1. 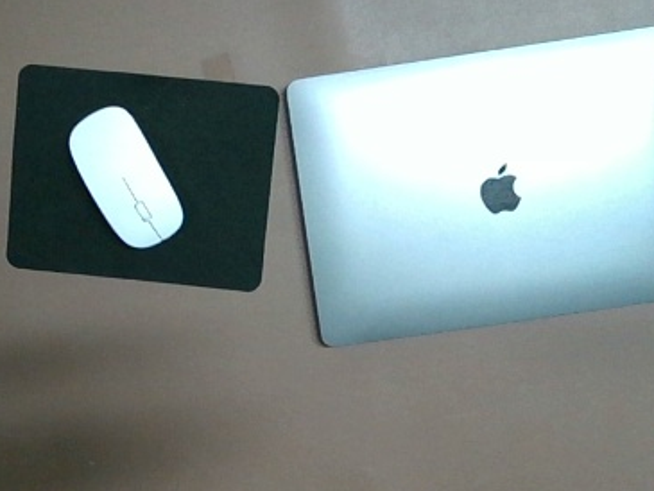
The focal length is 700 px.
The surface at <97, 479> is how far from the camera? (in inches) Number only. 22
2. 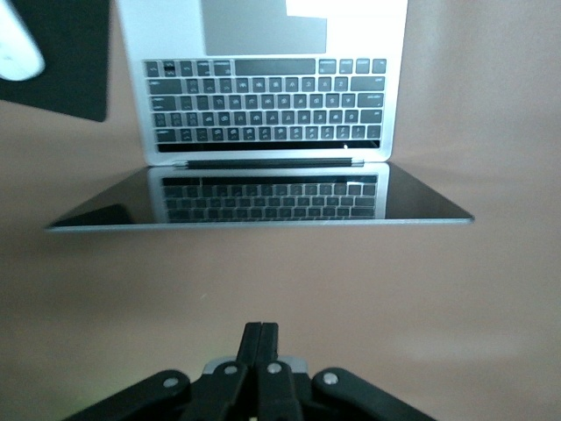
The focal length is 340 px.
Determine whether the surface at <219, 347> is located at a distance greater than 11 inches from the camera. Yes
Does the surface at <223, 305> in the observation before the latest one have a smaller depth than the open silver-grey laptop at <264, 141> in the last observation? No
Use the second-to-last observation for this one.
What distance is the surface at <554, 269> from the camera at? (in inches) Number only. 22
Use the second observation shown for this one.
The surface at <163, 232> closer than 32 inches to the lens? Yes
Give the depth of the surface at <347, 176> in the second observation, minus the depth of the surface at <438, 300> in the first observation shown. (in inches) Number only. -7
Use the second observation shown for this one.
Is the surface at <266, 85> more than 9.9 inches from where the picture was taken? Yes
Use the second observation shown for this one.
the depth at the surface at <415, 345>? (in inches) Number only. 22
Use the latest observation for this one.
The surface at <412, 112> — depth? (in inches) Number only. 16
